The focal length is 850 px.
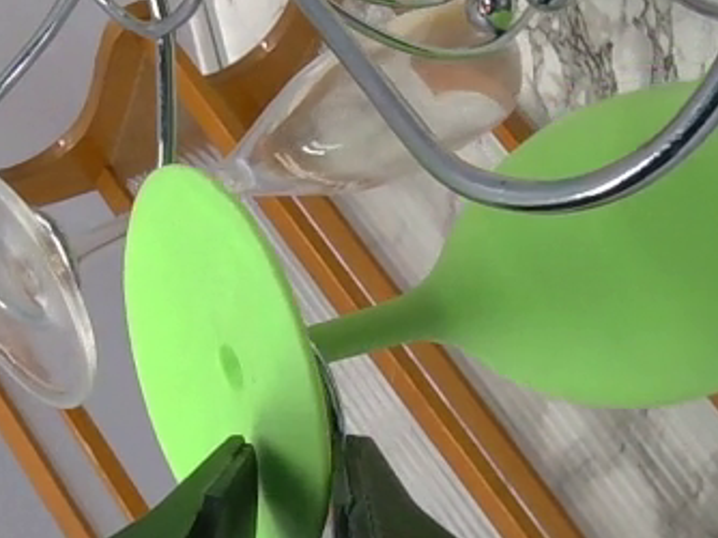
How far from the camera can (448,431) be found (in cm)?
39.5

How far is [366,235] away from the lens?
63.0 cm

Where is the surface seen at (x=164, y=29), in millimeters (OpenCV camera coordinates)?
(-39, -47, 170)

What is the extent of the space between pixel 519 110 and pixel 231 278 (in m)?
0.39

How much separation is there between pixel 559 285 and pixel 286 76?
45.9 cm

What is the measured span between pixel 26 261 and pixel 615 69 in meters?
0.34

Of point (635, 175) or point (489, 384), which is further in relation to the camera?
point (489, 384)

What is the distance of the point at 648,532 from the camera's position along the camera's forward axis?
53.1 centimetres

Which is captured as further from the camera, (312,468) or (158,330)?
(158,330)

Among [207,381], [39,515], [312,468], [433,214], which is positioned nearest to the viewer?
[312,468]

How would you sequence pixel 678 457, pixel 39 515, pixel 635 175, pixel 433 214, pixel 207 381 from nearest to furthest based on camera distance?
pixel 635 175 < pixel 207 381 < pixel 678 457 < pixel 433 214 < pixel 39 515

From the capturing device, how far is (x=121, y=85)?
49.2 cm

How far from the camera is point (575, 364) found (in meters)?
0.17

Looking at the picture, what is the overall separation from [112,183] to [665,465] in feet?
1.27

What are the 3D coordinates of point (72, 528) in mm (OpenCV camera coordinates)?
(-149, 134, 420)

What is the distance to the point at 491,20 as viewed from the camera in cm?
22.6

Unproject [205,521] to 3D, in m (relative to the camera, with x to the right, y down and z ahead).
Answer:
(-0.019, 0.031, 0.100)

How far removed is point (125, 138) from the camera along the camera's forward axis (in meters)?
0.53

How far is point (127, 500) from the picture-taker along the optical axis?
353mm

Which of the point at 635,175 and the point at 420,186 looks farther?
the point at 420,186

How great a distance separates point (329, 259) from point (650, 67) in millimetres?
188

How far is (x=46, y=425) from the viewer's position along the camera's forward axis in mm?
428

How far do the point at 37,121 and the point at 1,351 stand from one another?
1.416 feet
